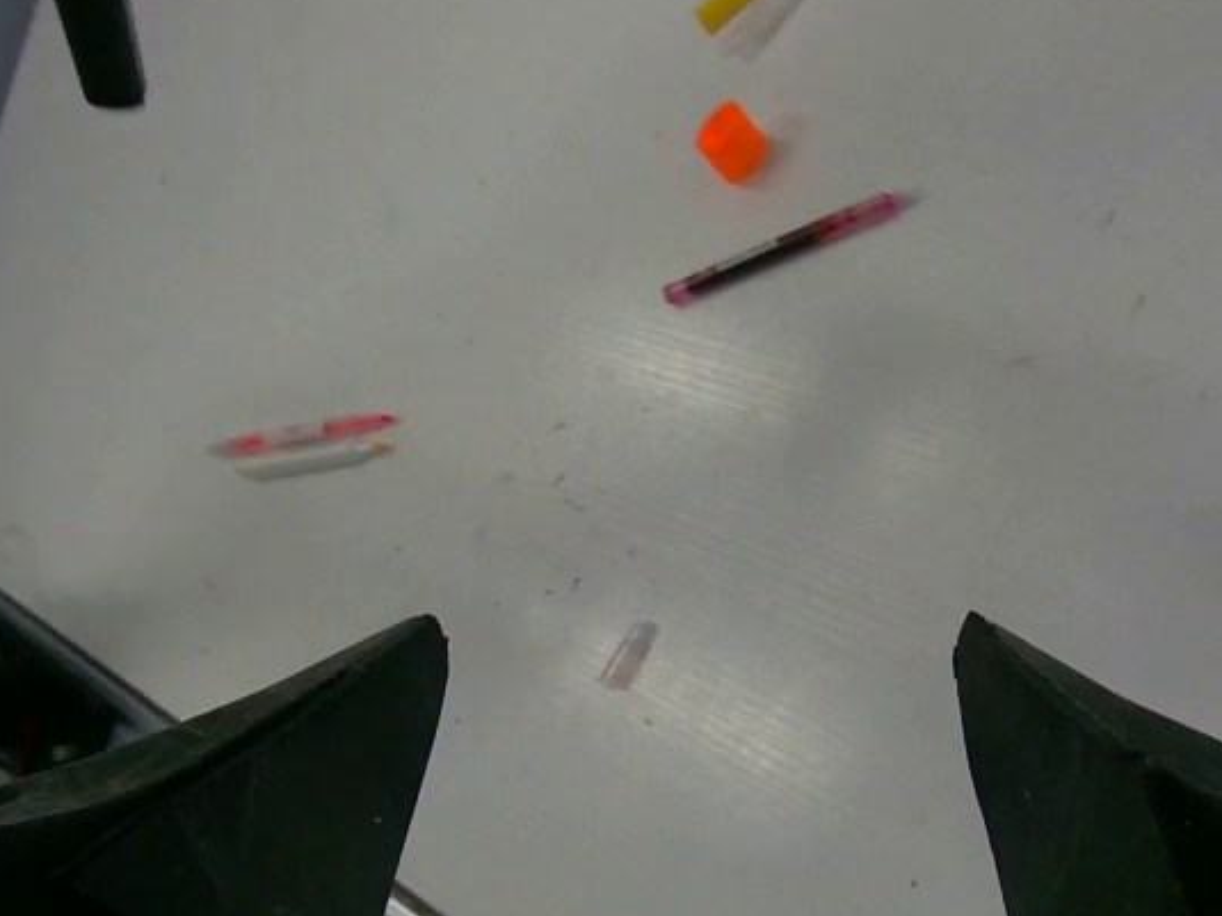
**Question:** Does the orange cap at (727, 138) measure less than 2 inches from side to side?
**Answer:** yes

**Question:** what is distance between the marker at (885, 206) and the orange cap at (727, 138)
**Answer:** about 3.0 inches

**Question:** Estimate the camera's range to the orange cap at (727, 138).
**Answer:** about 15.5 inches

